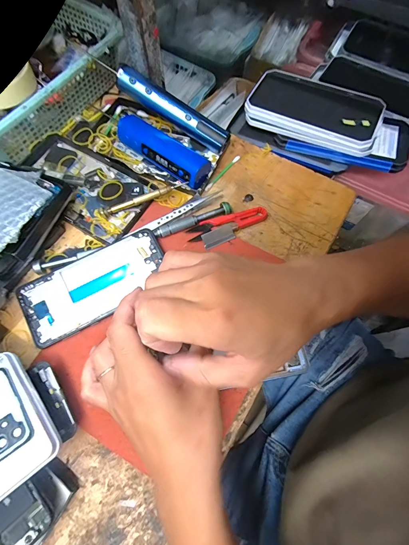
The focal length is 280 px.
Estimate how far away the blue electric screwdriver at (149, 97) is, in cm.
36.4
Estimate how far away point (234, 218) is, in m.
0.34
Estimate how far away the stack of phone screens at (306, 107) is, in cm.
39.9
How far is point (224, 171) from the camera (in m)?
0.37
